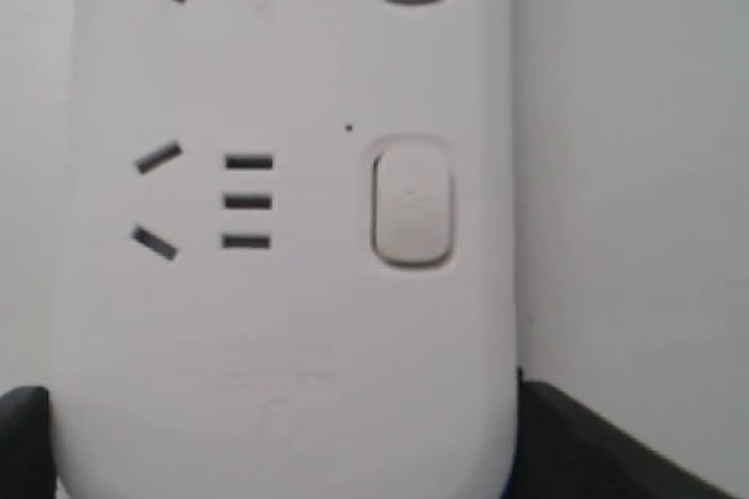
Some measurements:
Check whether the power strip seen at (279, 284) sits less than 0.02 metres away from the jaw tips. No
